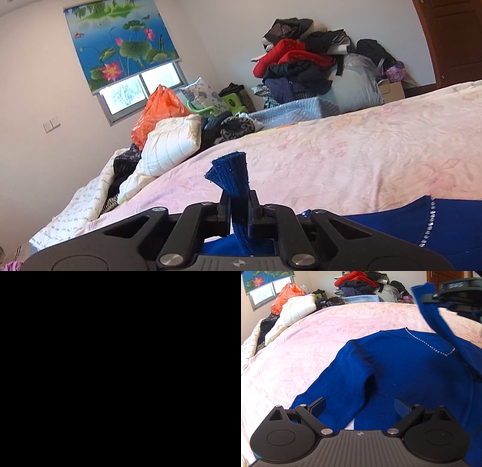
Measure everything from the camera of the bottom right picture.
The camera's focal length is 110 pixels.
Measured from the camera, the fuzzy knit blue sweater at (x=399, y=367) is 23.5 centimetres away.
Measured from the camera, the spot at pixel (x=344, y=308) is 61.5 centimetres away.
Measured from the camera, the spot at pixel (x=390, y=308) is 53.8 centimetres away.
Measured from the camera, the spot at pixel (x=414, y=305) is 57.0 centimetres away.
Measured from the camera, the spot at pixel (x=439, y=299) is 9.8 centimetres away.
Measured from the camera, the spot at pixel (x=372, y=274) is 135.9 centimetres away.
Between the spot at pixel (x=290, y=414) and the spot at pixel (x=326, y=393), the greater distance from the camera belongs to the spot at pixel (x=326, y=393).
